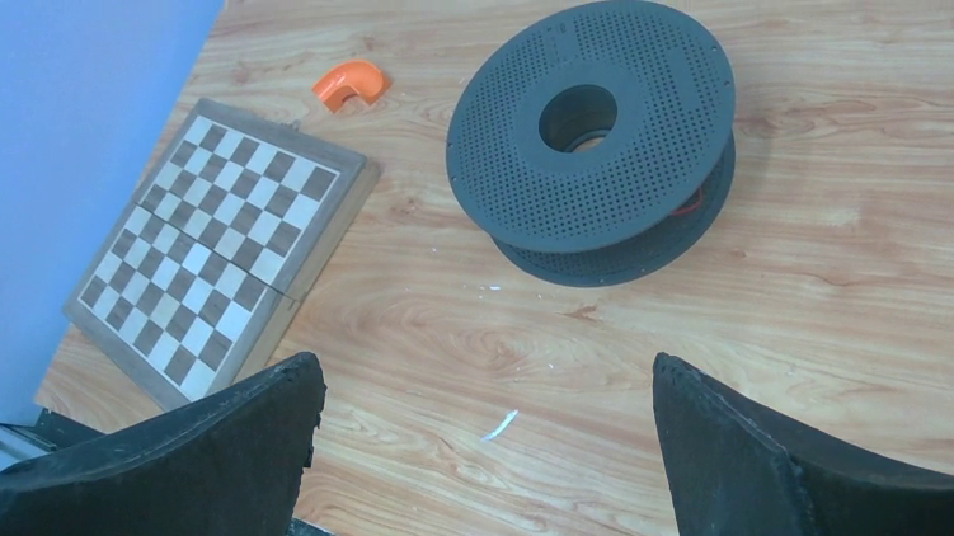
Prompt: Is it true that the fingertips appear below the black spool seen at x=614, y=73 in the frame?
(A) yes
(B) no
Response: (A) yes

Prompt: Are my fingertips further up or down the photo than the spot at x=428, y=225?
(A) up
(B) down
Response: (B) down

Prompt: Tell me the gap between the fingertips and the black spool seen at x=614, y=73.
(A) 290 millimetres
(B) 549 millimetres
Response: (A) 290 millimetres

